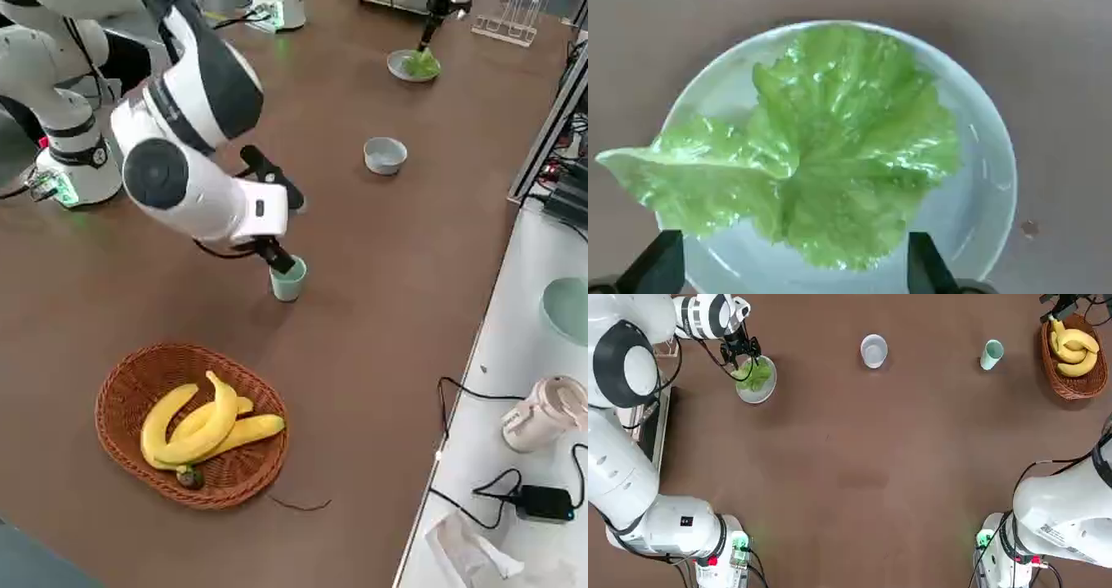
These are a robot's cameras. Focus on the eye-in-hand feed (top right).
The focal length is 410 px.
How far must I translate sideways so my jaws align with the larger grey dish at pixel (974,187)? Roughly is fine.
Right by 9 cm
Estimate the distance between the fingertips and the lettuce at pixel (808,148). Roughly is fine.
6 cm
